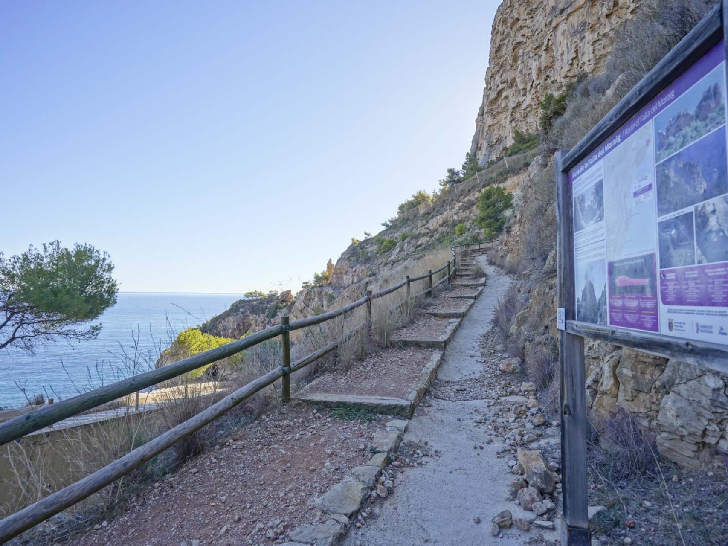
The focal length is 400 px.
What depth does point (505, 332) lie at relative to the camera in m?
6.80

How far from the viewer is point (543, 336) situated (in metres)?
4.89

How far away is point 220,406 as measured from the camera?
3.41m

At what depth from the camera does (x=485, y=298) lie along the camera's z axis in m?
10.8

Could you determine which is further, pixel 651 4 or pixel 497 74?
pixel 497 74

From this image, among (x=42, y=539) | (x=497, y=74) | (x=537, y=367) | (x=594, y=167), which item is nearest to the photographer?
(x=594, y=167)

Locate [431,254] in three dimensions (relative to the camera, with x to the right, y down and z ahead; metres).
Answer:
(2.81, -0.75, 16.54)

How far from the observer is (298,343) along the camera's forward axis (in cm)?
694

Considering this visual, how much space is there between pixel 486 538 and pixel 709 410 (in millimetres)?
1427

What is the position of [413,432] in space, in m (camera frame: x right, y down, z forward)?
(0.46, 1.49, 3.70)

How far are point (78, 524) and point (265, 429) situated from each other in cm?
156

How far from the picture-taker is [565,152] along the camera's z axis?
2254 millimetres

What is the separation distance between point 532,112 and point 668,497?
35.0 m

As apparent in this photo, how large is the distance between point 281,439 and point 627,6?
90.5 feet

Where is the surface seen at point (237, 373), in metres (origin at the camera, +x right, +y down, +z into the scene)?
(-1.56, 1.23, 4.85)

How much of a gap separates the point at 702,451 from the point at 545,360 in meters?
2.25

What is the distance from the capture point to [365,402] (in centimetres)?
408

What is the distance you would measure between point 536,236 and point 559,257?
601 centimetres

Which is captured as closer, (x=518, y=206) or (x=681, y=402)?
(x=681, y=402)

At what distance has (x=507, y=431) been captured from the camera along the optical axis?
144 inches

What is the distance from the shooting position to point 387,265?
76.3ft

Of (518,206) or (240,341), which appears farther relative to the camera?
(518,206)

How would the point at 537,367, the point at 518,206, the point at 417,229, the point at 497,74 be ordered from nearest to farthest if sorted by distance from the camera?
the point at 537,367 < the point at 518,206 < the point at 417,229 < the point at 497,74
